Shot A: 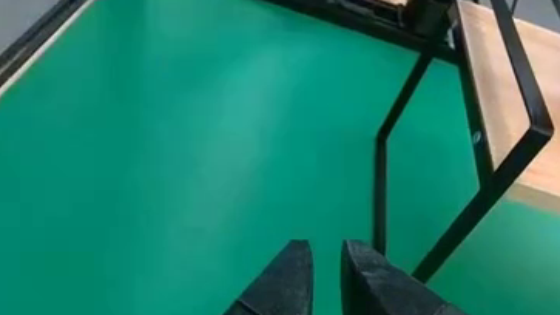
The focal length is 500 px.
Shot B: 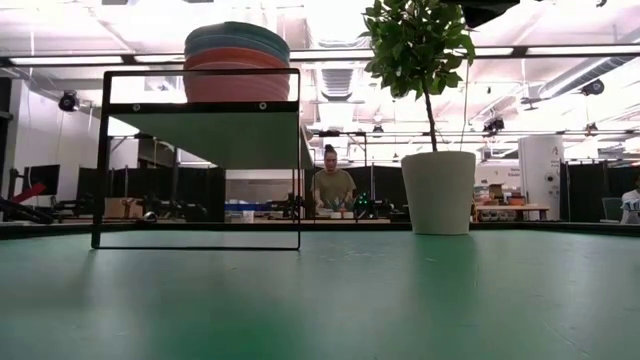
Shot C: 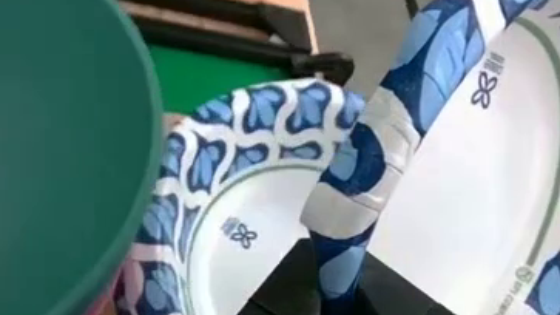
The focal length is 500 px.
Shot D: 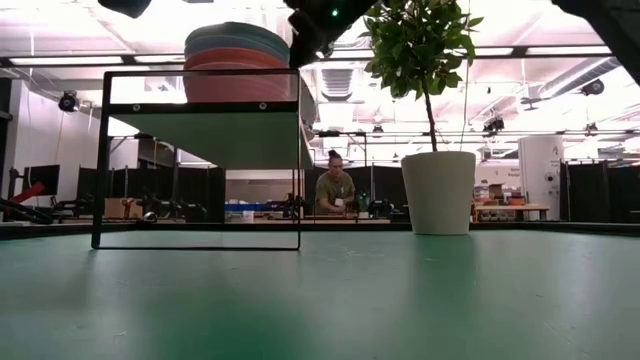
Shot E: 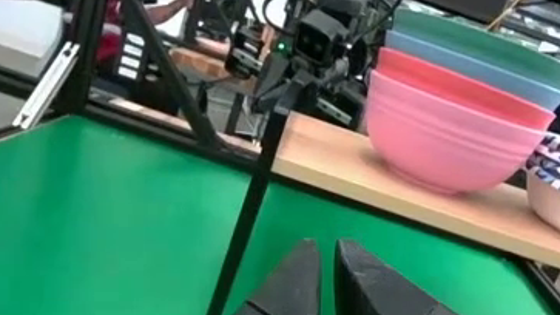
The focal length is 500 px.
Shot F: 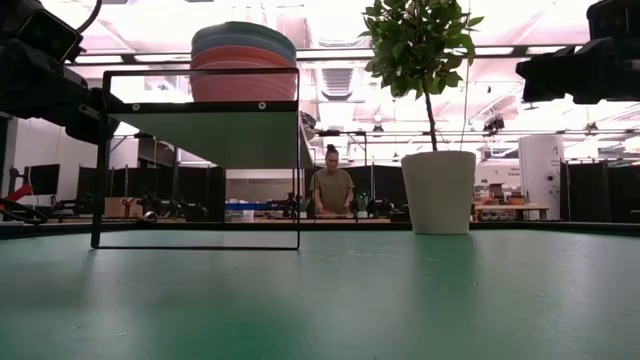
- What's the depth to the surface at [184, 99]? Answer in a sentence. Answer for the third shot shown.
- That's 48.6 centimetres.
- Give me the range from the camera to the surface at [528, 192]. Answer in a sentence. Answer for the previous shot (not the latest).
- That's 42.6 centimetres.
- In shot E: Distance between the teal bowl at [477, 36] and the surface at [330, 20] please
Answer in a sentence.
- It comes to 25.4 centimetres.
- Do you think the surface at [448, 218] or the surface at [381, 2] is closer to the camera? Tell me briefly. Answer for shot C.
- Going with the surface at [448, 218].
